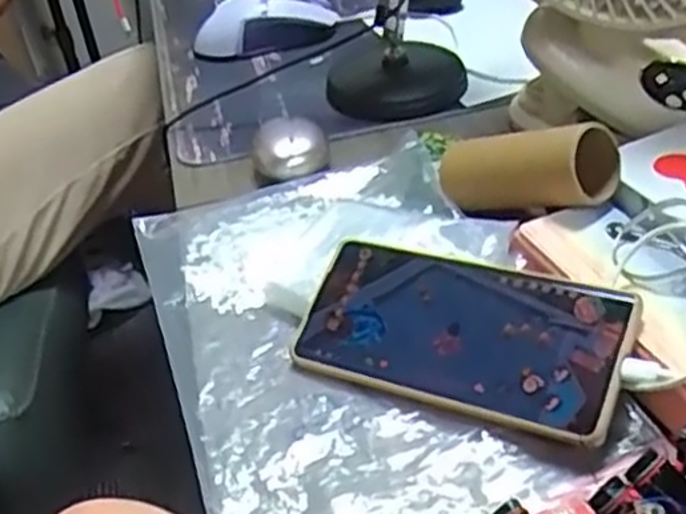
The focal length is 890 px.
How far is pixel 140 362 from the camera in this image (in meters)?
1.28

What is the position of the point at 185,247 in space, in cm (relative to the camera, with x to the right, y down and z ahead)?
(-9.6, -0.6, 54.8)

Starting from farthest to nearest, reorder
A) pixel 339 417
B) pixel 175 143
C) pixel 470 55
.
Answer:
1. pixel 470 55
2. pixel 175 143
3. pixel 339 417

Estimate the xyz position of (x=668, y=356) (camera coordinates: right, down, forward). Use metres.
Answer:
(0.150, 0.046, 0.406)

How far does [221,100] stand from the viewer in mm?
677

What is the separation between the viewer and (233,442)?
42.2 centimetres

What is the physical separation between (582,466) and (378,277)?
0.14 m

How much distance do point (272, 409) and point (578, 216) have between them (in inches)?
7.60

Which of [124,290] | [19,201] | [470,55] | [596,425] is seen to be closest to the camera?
[596,425]

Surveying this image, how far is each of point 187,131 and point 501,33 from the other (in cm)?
30.0

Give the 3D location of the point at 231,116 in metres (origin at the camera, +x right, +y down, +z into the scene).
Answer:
(-0.085, -0.107, 0.679)

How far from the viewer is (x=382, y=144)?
0.62 m

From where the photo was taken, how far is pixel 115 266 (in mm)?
1685

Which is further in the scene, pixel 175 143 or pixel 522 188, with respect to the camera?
pixel 175 143

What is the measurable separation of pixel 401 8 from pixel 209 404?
0.35m

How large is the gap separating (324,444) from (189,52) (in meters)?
0.47

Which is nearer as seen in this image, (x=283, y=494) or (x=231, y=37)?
(x=283, y=494)

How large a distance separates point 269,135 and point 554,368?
29.1 centimetres

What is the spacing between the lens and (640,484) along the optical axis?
13.08 inches

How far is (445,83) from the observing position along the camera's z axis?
66.9 cm

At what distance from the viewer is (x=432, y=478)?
39.1 cm

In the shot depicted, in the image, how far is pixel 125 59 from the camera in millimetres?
1173
